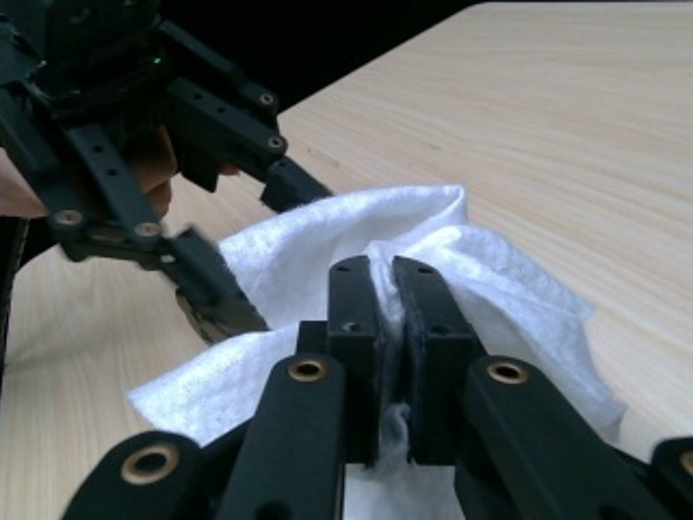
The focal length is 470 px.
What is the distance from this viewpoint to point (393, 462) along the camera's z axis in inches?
3.24

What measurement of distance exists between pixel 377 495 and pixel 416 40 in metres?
0.567

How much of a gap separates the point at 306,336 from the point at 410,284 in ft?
0.073

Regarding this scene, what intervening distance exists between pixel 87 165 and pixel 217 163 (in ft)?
0.190

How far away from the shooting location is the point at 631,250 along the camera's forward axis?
0.224 metres

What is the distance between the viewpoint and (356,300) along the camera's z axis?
85 mm

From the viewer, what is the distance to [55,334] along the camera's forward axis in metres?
0.334

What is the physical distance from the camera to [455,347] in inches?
2.87

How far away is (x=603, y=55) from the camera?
377 millimetres

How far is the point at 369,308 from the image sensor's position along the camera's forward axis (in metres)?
0.082

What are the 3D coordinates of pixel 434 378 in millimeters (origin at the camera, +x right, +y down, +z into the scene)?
(14, 18, 74)

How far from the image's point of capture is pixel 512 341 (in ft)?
0.319

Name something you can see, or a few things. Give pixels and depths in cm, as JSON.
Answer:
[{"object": "white wet wipe", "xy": [479, 282], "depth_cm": 10.7}]

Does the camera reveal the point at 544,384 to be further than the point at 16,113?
No

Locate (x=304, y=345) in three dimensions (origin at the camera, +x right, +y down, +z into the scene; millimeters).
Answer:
(-8, 16, 86)

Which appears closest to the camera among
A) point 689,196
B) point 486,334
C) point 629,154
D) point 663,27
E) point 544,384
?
point 544,384

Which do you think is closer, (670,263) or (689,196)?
(670,263)

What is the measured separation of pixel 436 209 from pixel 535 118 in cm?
23.9
